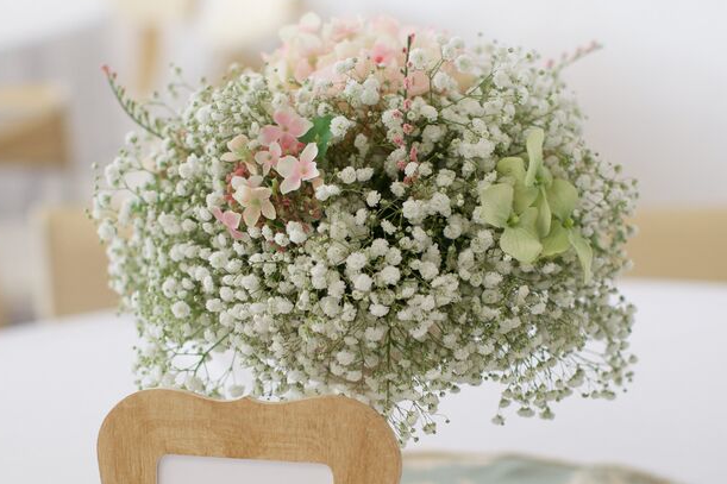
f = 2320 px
The floral centerpiece at (370, 230) sits 128 centimetres from the camera.
The real-world width of the floral centerpiece at (370, 230) is close to 30 centimetres.
